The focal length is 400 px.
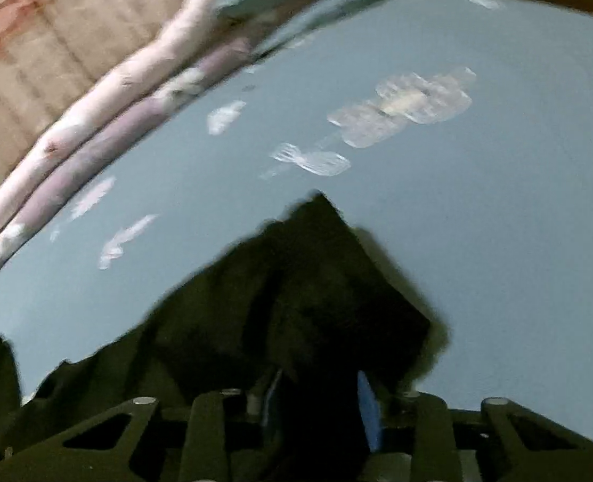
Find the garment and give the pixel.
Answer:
(314,292)

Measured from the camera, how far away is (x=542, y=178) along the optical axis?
22.0cm

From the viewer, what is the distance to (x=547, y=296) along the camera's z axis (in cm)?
16.7

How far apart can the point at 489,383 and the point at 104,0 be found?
263.1 centimetres

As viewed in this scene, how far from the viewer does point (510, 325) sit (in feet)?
0.552

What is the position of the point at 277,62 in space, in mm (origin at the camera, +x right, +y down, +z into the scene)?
(-46, -387, 800)

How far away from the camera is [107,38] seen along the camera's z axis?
6.641 ft

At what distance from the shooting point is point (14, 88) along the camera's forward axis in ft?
6.611

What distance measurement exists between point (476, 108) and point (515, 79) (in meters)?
0.065

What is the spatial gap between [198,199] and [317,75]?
0.936ft

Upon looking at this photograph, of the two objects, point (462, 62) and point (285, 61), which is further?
point (285, 61)

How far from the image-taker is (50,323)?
482 mm

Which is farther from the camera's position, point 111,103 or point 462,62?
point 111,103

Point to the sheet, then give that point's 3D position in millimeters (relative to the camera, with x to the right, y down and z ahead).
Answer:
[549,239], at (139, -5, 189)

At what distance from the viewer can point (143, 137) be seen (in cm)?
98.6

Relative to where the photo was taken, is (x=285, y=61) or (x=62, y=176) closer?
(x=285, y=61)

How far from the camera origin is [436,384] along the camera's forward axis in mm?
168

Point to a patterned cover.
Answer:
(16, 25)

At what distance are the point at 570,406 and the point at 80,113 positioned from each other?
120.0cm

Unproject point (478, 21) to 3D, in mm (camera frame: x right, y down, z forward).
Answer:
(254, -328, 471)
